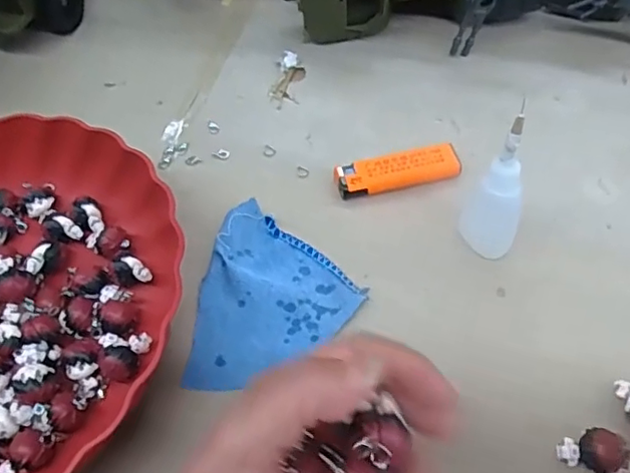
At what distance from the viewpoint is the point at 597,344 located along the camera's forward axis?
320 millimetres

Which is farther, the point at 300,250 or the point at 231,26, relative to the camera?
the point at 231,26

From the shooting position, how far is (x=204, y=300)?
34.5 cm

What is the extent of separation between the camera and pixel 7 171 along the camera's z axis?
0.39 meters

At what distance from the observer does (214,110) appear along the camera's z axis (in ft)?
1.40

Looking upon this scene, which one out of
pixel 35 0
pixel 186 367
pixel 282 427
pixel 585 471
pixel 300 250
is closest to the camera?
pixel 282 427

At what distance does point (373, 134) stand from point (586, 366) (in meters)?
0.20

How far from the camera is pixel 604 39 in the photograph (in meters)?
0.44

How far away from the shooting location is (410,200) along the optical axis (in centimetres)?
37.7

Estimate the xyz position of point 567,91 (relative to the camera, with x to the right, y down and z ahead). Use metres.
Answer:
(0.183, -0.105, 0.428)

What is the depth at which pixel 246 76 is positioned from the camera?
1.469 ft

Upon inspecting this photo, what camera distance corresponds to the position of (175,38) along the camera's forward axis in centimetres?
47.9

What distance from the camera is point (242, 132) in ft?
1.36

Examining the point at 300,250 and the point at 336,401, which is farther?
the point at 300,250

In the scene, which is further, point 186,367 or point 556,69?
point 556,69

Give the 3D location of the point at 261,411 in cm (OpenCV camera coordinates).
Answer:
(-1.8, 5.7, 19.2)

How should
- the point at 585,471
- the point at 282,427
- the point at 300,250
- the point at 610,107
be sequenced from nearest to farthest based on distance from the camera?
the point at 282,427 → the point at 585,471 → the point at 300,250 → the point at 610,107

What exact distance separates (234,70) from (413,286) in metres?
0.22

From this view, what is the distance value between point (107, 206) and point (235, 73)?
0.15 metres

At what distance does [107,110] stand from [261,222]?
152 mm

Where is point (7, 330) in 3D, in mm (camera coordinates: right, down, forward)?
(-168, 51, 322)

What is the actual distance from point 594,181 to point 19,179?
0.38m

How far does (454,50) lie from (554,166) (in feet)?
0.40
